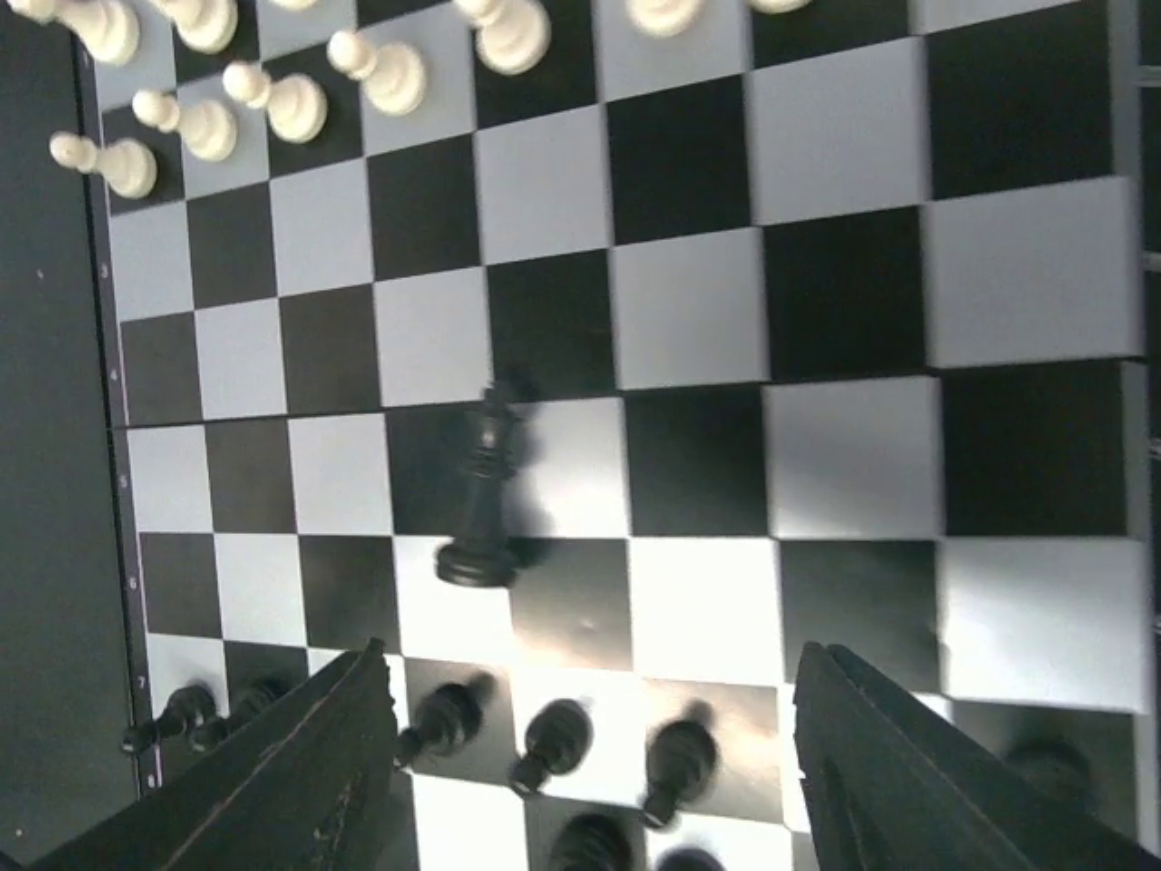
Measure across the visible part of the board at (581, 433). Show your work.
True size: about 26.0 cm
Opposite edges: (115, 442), (1144, 423)
Apparent size = sqrt((1144 - 115)^2 + (442 - 423)^2) = 1029 px
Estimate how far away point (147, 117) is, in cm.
17.5
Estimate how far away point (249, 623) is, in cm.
20.2
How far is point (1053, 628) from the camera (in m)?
0.131
